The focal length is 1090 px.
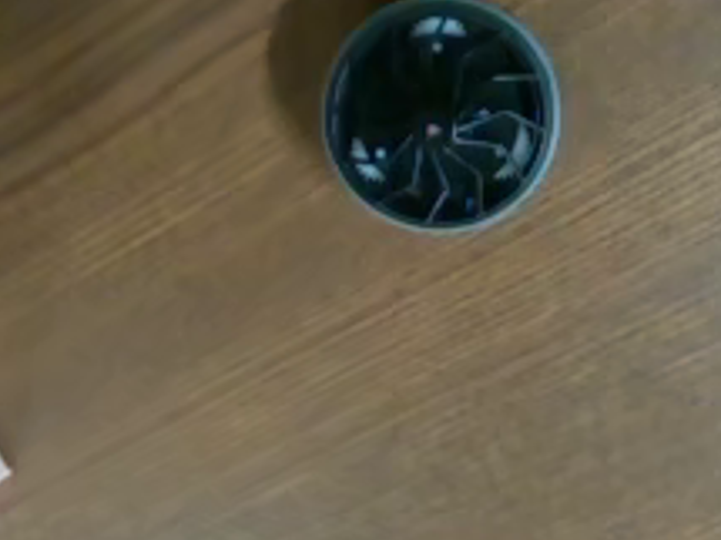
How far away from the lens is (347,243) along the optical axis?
0.273 meters

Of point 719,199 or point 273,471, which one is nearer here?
point 719,199

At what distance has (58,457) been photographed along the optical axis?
0.304 m

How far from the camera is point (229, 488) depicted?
0.978 feet

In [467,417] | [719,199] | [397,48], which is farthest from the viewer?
[467,417]

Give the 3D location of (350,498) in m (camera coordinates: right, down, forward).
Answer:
(-0.003, 0.061, 0.293)

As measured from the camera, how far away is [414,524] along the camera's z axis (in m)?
0.293

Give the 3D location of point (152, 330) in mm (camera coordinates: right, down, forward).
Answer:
(-54, 16, 288)

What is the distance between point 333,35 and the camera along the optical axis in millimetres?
258

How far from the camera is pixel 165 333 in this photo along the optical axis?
0.287m

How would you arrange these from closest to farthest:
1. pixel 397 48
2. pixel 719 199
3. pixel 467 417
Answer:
pixel 397 48 < pixel 719 199 < pixel 467 417

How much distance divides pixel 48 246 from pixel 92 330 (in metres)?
0.025

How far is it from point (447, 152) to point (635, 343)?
72 millimetres

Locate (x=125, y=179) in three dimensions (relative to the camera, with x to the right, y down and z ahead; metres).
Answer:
(-0.059, -0.023, 0.276)

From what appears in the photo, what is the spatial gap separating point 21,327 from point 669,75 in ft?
0.584

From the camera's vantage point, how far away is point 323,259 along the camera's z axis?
0.275 m

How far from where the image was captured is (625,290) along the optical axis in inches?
10.43

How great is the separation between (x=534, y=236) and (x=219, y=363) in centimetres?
8.9

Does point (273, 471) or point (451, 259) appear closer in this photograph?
point (451, 259)

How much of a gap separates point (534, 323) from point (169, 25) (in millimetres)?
115

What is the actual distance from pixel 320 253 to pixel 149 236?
4.5cm

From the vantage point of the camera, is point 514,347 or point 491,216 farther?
point 514,347

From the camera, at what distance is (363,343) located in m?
0.279
